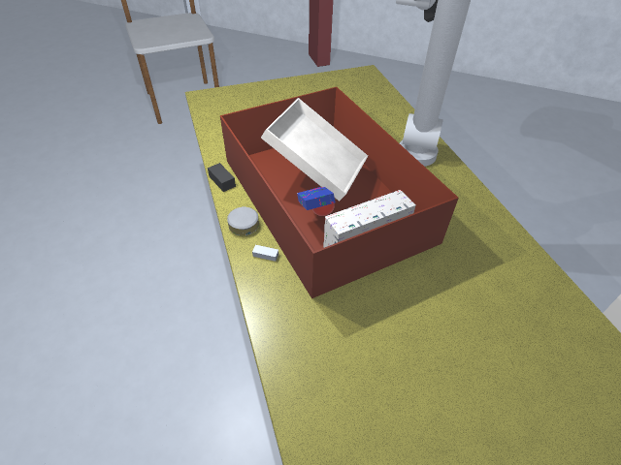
> Which one is deeper in the image, the block seen at 265,253 or pixel 369,161? Reply in plain English.
For pixel 369,161 versus the block seen at 265,253, the deeper object is pixel 369,161.
> Check which of pixel 135,261 and the box seen at 315,198 is farther from the camera. Reply in plain English.
Between the box seen at 315,198 and pixel 135,261, the one that lies farther from the camera is pixel 135,261.
> Estimate depth: the can seen at 243,221. Reply in plain English.
The camera depth at the can seen at 243,221 is 46.0in.
